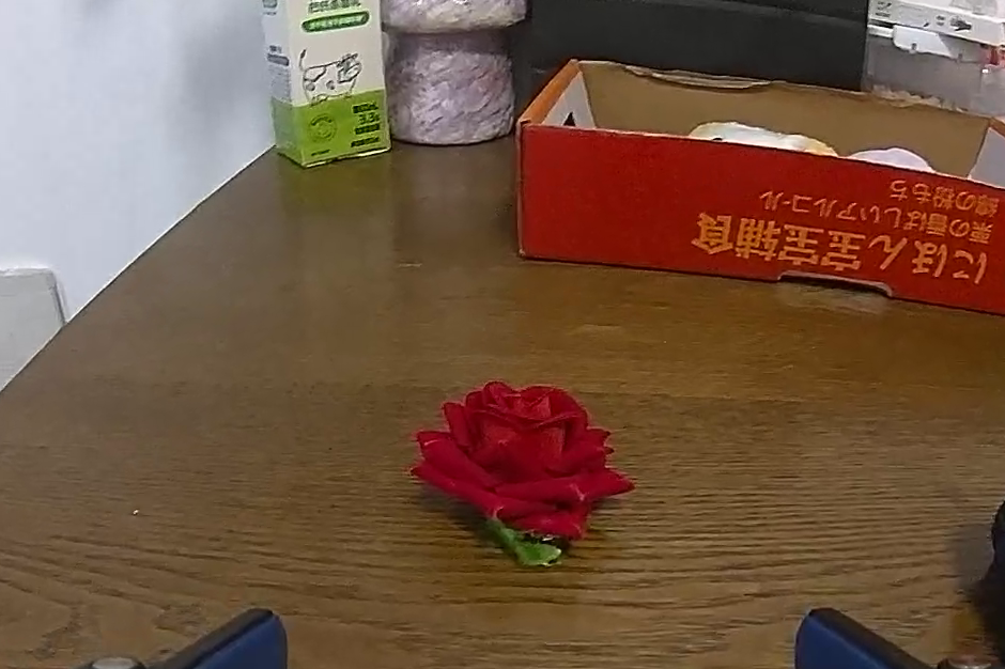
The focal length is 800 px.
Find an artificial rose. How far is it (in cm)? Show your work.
Location: (525, 456)
Opposite edges: (444, 407), (602, 498)
Size in pixels = √((602 - 444)² + (498 - 407)²) = 182 px
Real size ≈ 5.2 cm
Distance = focal length × real size / size in pixels = 800 × 5.2 / 182 = 22.9 cm
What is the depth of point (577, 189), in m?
0.373
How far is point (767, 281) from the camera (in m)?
0.387
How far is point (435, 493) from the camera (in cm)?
24.9
